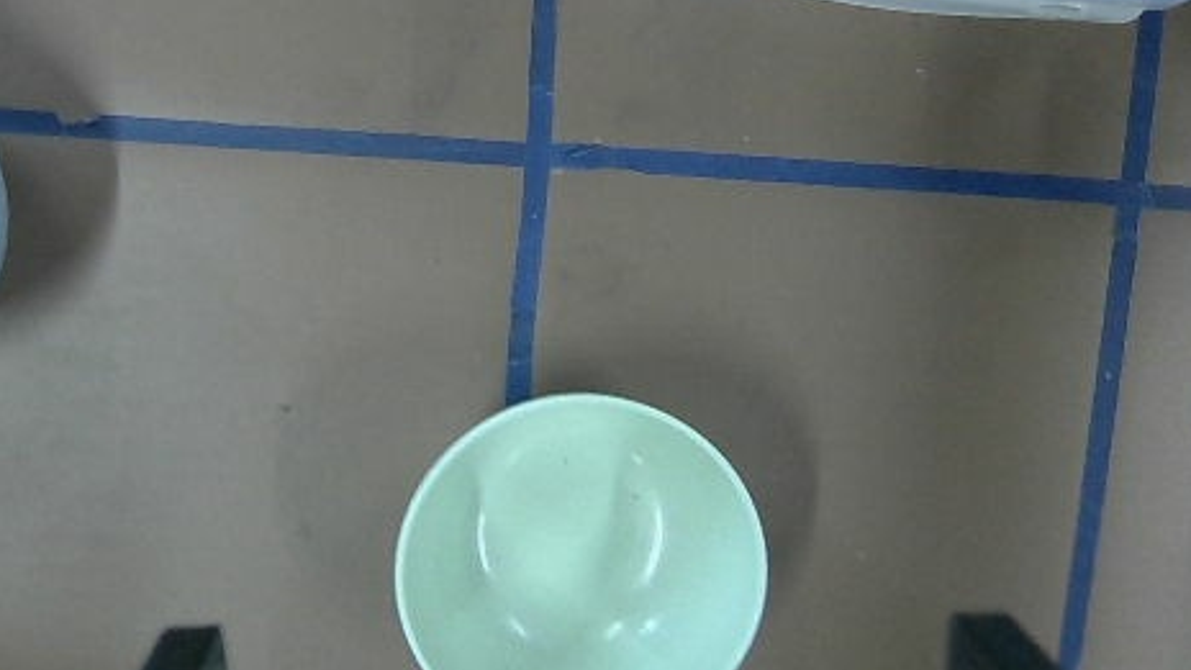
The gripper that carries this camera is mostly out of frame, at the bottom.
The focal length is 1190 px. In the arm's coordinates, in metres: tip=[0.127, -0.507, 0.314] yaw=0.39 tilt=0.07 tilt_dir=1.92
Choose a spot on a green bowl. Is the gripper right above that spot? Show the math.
Green bowl: at (578, 558)
Going straight down, the gripper lands at: (522, 332)
Gap right in the image ≈ 0.021 m
Gap up in the image ≈ -0.091 m
Image right, in the arm's axes = (cos(yaw), sin(yaw)) = (cos(0.39), sin(0.39)) = (0.925, 0.380)
Image up, in the arm's axes = (-sin(yaw), cos(yaw)) = (-0.380, 0.925)
Move = gap right × image right + gap up × image up = 0.021 × (0.925, 0.380) + (-0.091) × (-0.380, 0.925) = (0.054, -0.076) m
Target = tip + move = (0.127, -0.507) + (0.054, -0.076) = (0.181, -0.583) m
Distance to move = √(0.054² + (-0.076)²) = 0.093 m
Lined up (within 0.02 m)? 0.093 ≥ 0.02, so no
